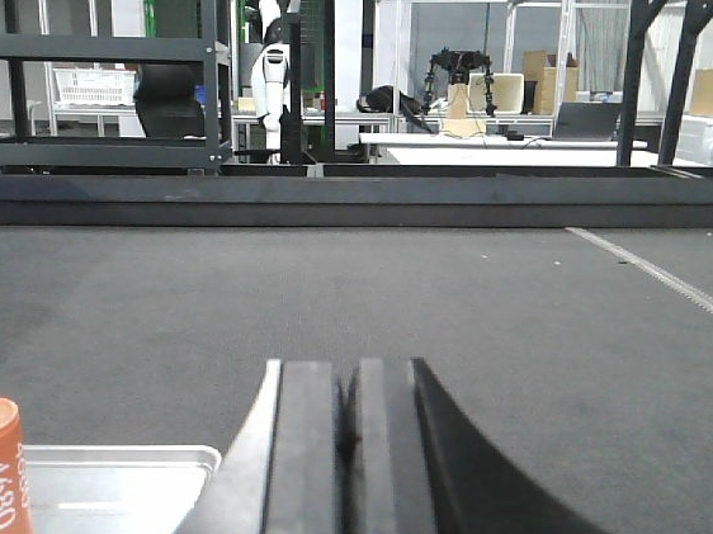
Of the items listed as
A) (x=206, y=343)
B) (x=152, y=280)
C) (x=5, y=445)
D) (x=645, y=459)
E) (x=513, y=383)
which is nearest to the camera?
(x=5, y=445)

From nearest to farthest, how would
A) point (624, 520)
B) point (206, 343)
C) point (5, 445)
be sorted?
point (5, 445) → point (624, 520) → point (206, 343)

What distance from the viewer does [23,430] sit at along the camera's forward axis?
0.443 m

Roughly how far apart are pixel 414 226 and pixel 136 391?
616mm

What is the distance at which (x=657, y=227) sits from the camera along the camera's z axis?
1065mm

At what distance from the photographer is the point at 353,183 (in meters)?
1.015

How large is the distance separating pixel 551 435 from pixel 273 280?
40.2 cm

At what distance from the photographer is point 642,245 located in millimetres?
954

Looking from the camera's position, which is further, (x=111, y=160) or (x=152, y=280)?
(x=111, y=160)

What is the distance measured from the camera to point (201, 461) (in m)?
0.408

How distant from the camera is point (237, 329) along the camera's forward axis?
0.620 metres

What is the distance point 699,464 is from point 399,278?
41.2 centimetres

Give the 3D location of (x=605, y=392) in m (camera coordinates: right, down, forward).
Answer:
(0.199, 0.100, 0.515)

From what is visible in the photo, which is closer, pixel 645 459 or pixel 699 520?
pixel 699 520

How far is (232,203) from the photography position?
99.8cm

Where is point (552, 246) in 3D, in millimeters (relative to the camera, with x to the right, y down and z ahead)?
(290, -31, 936)

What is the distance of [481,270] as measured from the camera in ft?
2.679

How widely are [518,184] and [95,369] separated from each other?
0.729 m

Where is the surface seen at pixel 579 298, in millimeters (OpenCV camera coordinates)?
(254, 36, 725)

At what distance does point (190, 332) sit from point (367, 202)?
1.541 ft

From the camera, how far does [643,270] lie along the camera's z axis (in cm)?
83.0

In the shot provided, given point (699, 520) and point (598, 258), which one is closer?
point (699, 520)

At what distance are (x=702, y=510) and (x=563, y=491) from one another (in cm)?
7.7
